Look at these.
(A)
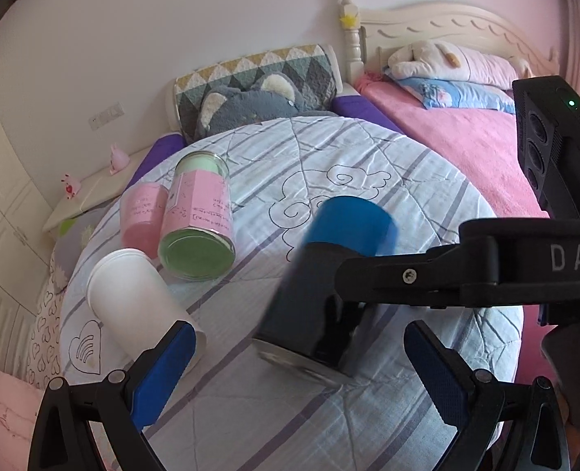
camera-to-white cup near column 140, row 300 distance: 15 centimetres
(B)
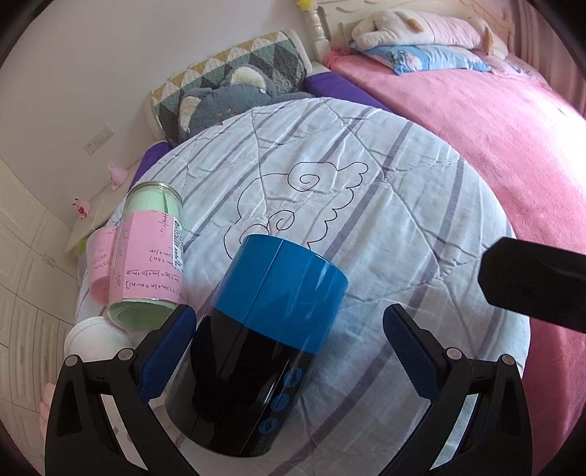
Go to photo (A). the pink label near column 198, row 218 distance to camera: 19 centimetres
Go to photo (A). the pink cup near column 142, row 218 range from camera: 22 centimetres
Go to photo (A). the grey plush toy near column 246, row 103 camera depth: 80 centimetres
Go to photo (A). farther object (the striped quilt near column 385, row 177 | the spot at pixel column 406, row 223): the striped quilt near column 385, row 177
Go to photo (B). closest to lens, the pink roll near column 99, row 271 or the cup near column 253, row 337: the cup
